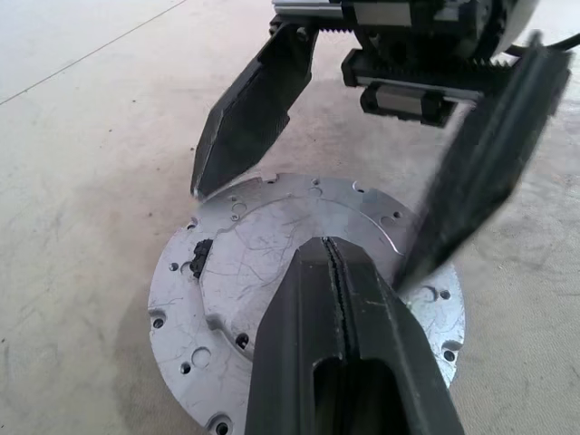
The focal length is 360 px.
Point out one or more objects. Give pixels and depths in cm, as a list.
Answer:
- silvery round lid [236, 273]: 11.0 cm

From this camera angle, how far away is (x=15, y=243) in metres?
0.15

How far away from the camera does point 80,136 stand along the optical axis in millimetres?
192

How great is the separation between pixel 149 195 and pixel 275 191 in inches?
2.71

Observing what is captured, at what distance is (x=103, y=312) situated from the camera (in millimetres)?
128

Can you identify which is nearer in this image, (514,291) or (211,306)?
(211,306)

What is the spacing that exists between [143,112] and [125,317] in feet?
0.42

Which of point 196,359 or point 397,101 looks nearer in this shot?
point 196,359

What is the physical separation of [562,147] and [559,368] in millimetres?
134

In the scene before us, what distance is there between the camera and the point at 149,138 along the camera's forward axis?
0.19m

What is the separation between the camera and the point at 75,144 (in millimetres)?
188

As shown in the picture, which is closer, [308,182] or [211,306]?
[211,306]

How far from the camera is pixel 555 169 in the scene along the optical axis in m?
0.18

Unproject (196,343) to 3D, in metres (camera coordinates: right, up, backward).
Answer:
(-0.025, -0.033, -0.096)

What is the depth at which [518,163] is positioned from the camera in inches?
3.30

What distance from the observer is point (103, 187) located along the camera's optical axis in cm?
16.8

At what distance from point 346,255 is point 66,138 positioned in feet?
0.58

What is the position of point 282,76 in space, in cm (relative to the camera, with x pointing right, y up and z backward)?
(-0.3, 5.5, -13.7)
